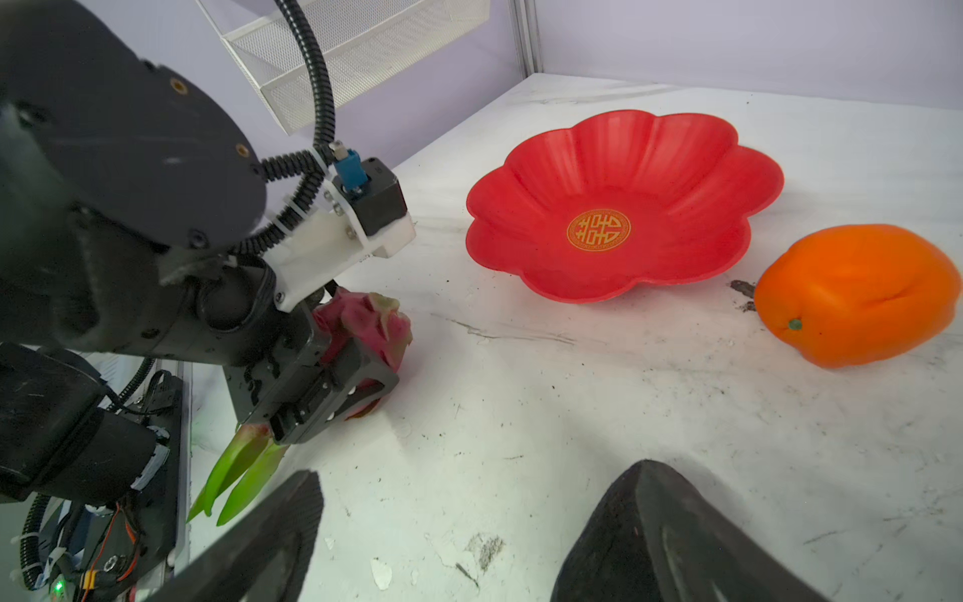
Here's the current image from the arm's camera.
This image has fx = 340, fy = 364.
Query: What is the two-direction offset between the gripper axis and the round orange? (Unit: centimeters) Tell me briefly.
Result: 19.3 cm right and 0.8 cm up.
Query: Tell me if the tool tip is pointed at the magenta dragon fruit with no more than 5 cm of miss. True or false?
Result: False
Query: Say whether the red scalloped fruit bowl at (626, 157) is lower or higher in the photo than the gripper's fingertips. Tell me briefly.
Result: The red scalloped fruit bowl at (626, 157) is higher in the photo.
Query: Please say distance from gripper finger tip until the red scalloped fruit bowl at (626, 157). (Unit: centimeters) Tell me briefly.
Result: 37.1 cm away.
